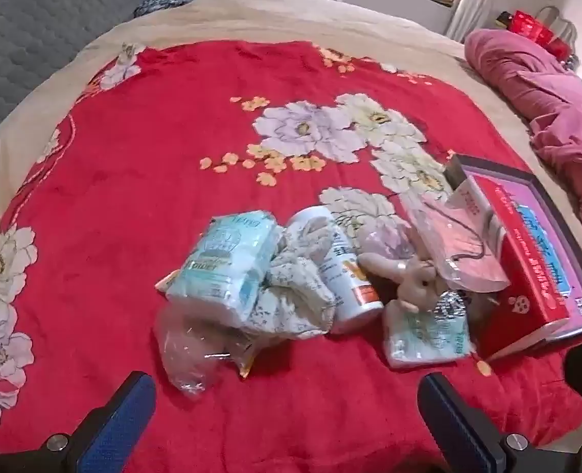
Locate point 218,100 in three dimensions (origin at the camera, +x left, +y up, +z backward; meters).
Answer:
(0.124, 0.242, -0.510)

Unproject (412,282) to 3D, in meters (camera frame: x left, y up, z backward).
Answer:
(-0.093, -0.033, -0.229)

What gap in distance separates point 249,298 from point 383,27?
1801mm

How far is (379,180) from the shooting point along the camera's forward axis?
396 millimetres

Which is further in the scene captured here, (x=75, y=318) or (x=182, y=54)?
(x=182, y=54)

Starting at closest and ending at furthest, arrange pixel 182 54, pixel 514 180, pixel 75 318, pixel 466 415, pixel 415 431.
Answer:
1. pixel 466 415
2. pixel 415 431
3. pixel 75 318
4. pixel 514 180
5. pixel 182 54

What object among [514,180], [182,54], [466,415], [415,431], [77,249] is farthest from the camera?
[182,54]

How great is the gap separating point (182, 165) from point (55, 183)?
188 millimetres

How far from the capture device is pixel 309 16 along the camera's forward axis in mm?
1330

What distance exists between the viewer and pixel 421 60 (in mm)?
993

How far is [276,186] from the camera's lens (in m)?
0.366

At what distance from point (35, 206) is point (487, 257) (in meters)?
0.507

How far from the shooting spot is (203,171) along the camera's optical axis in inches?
14.59

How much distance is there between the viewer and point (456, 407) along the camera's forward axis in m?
0.079

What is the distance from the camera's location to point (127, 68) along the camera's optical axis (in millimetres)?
583

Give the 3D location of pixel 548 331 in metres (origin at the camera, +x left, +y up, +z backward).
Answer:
(-0.244, -0.078, -0.214)

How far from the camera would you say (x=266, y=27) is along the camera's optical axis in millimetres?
1018

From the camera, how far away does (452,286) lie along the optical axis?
8.40 inches

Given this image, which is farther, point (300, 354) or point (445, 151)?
point (445, 151)

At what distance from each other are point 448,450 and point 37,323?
0.313 metres

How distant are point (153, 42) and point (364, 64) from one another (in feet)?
2.244

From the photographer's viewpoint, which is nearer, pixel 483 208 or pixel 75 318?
pixel 75 318

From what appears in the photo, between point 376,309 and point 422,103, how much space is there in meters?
0.571
